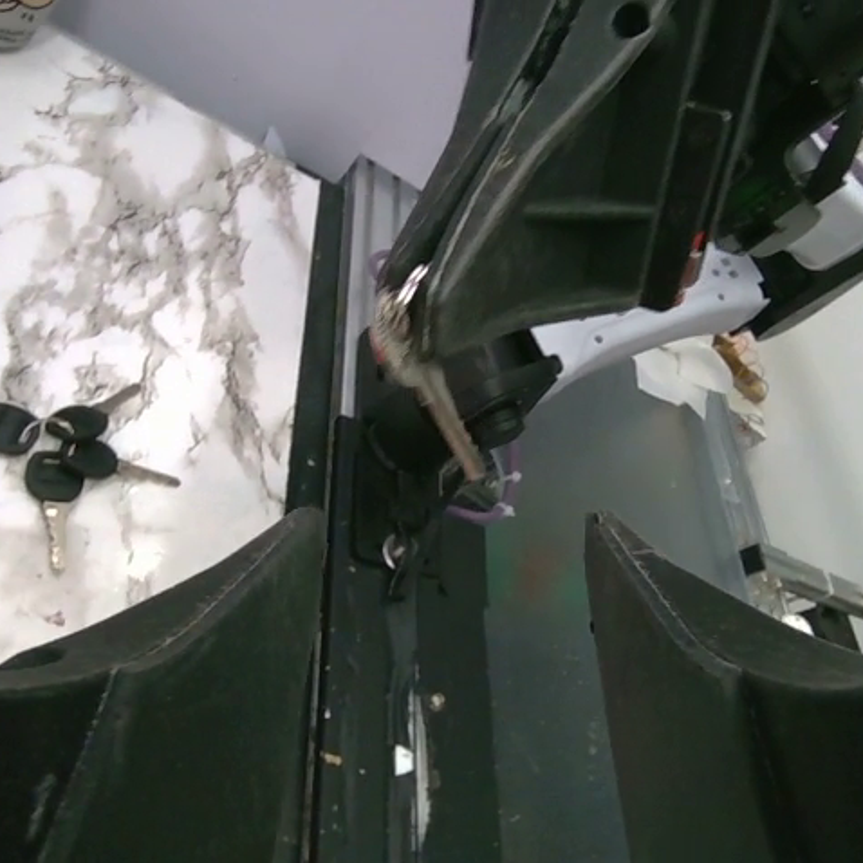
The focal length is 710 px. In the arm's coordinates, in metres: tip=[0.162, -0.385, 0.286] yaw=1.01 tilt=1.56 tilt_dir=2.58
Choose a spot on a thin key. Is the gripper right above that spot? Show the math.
Thin key: at (94, 461)
Where the gripper would land: (93, 778)
Gap right in the image: about -0.052 m
Gap up in the image: about 0.145 m
Image right, in the arm's axes = (cos(yaw), sin(yaw)) = (cos(1.01), sin(1.01)) = (0.532, 0.847)
Image up, in the arm's axes = (-sin(yaw), cos(yaw)) = (-0.847, 0.532)
Move = gap right * image right + gap up * image up = -0.052 * (0.532, 0.847) + 0.145 * (-0.847, 0.532) = (-0.150, 0.033) m
Goal = tip + move = (0.162, -0.385) + (-0.150, 0.033) = (0.012, -0.352) m
Length of the move = sqrt((-0.150)^2 + 0.033^2) = 0.154 m
Lined up (within 0.02 m)? 0.154 >= 0.02, so no
